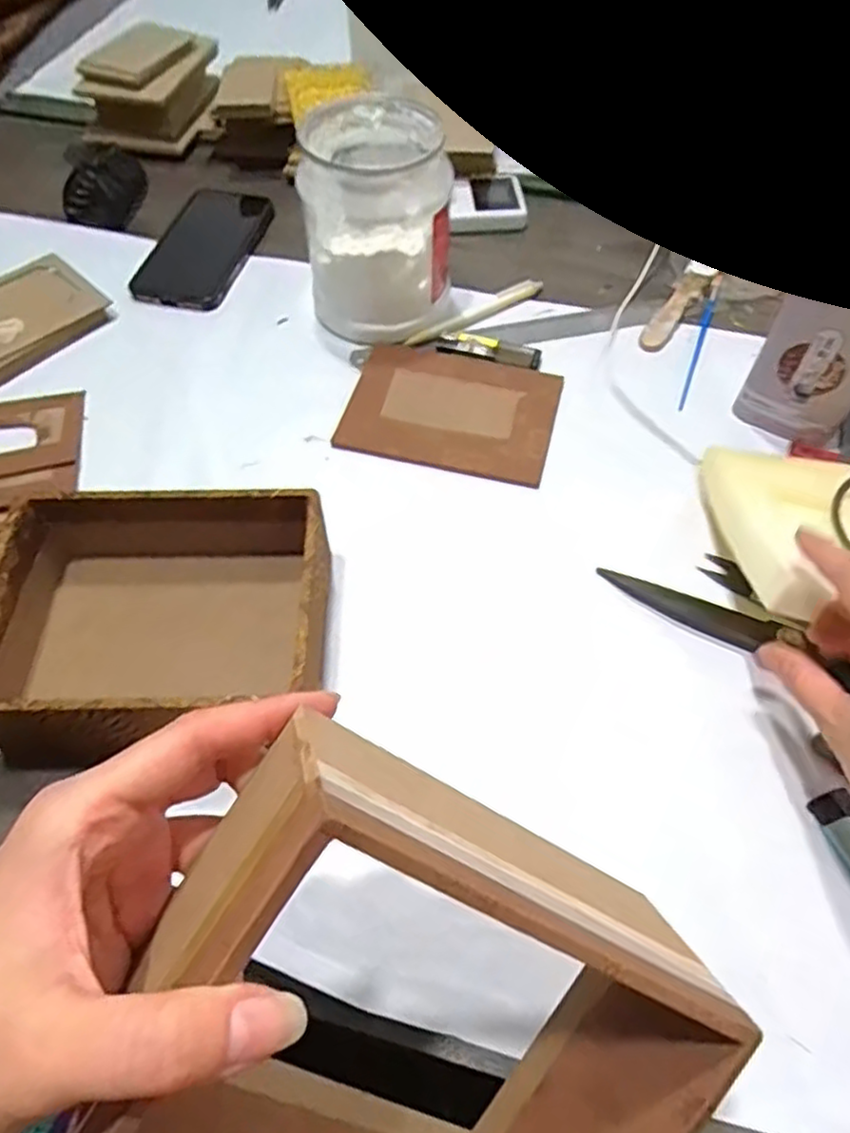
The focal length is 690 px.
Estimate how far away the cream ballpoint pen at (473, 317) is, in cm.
59.4
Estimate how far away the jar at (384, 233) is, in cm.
55.1
